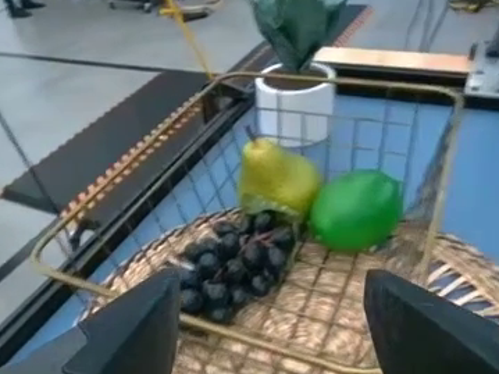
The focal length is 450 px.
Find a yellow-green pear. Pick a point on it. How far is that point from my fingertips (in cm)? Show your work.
Where the fingertips would meet: pixel (273, 296), depth ≈ 11.0 cm
Yellow-green pear: pixel (275, 178), depth ≈ 40.2 cm
Ahead = object depth − fingertip depth = 40.2 − 11.0 = 29.2 cm
Right of the fingertips ≈ 2.9 cm
Down from the fingertips ≈ -5.4 cm
Distance = √(ahead² + right² + down²) = √(29.2² + 2.9² + (-5.4)²) = 29.8 cm
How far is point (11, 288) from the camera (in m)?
1.664
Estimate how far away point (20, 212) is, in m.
2.038
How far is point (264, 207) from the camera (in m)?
0.390
